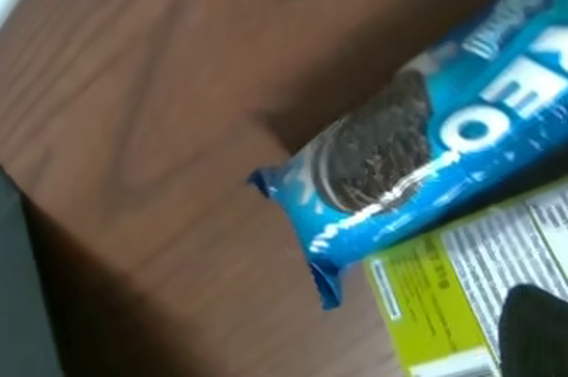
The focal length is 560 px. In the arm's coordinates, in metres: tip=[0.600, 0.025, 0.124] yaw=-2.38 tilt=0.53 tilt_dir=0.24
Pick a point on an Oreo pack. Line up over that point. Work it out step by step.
Oreo pack: at (503, 148)
Where the gripper would land: (352, 197)
Offset right in the image ≈ 0.041 m
Offset up in the image ≈ 0.019 m
Image right, in the arm's axes = (cos(yaw), sin(yaw)) = (cos(-2.38), sin(-2.38)) = (-0.724, -0.690)
Image up, in the arm's axes = (-sin(yaw), cos(yaw)) = (0.690, -0.724)
Move = offset right × image right + offset up × image up = 0.041 × (-0.724, -0.690) + 0.019 × (0.690, -0.724) = (-0.017, -0.042) m
Target = tip + move = (0.600, 0.025) + (-0.017, -0.042) = (0.583, -0.017) m
Distance to move = √((-0.017)² + (-0.042)²) = 0.045 m
Already lined up (within 0.02 m)? 0.045 ≥ 0.02, so no
